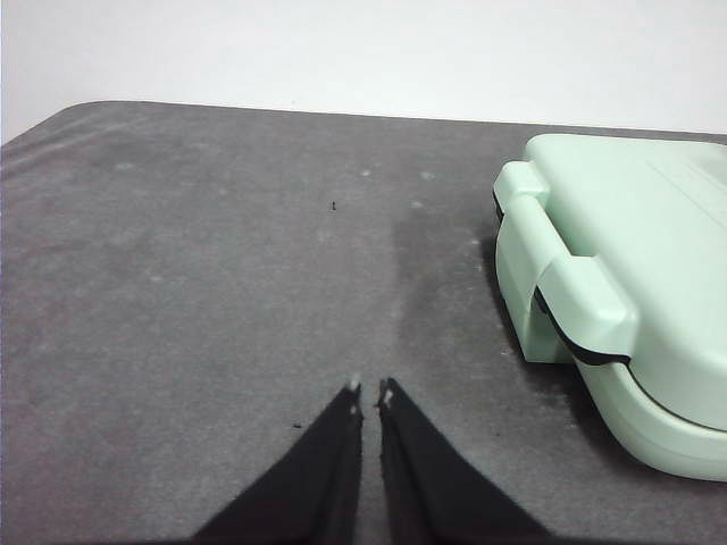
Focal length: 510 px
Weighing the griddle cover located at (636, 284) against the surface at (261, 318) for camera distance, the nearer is the griddle cover located at (636, 284).
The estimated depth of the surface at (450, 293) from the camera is 361 millimetres.
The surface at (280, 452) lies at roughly 247 millimetres from the camera.
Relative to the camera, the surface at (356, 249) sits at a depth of 404 millimetres.
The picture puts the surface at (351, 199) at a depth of 476 millimetres.
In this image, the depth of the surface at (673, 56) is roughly 664 millimetres.
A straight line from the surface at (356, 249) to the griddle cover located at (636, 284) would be 220 millimetres long.
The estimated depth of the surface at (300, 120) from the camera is 661 millimetres.
